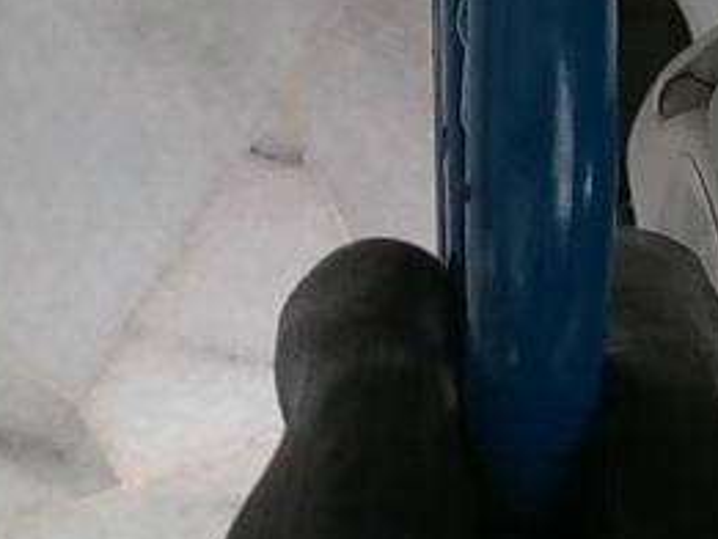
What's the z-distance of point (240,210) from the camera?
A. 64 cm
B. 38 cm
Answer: A
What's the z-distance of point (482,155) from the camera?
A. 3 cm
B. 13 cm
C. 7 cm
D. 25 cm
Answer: C
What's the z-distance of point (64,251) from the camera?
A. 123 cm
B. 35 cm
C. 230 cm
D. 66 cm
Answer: D
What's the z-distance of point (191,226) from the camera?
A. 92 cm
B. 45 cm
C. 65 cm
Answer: C
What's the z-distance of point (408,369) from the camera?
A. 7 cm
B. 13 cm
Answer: A
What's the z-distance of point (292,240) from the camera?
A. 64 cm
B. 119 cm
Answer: A
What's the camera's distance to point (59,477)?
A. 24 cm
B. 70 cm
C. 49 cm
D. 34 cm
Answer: B
